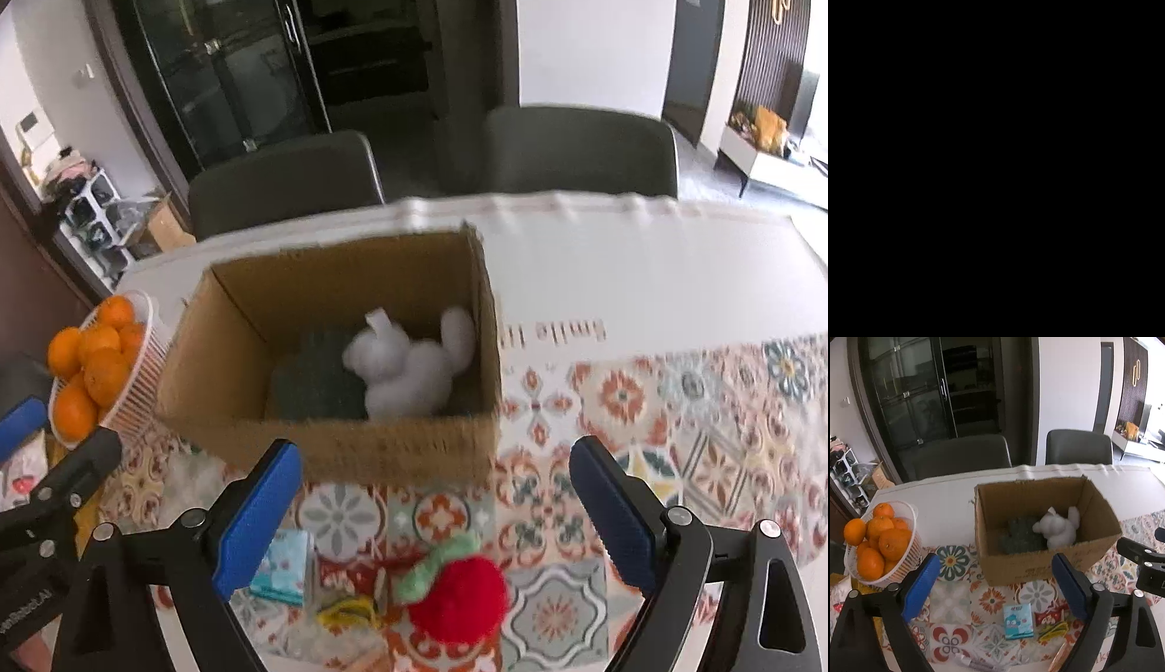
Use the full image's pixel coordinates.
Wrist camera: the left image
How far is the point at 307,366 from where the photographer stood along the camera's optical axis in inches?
13.23

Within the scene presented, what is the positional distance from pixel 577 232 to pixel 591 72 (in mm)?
1003

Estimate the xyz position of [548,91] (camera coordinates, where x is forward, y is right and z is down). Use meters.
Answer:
(1.017, 0.466, -0.877)

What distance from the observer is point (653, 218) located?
45.4 cm

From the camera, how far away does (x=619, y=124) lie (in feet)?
1.55

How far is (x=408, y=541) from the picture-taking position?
0.905 ft

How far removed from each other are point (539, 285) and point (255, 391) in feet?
1.11

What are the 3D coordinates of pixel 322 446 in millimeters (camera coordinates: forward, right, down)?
(199, -53, 63)

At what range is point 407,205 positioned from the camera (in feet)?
1.73

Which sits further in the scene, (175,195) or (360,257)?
(175,195)

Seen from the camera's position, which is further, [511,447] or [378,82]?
[378,82]

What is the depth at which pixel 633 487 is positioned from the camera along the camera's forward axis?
7.5 centimetres

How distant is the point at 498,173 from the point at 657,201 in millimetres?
275

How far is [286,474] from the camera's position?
10.3 cm

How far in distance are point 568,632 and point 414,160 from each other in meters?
2.14

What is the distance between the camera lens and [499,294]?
411 mm
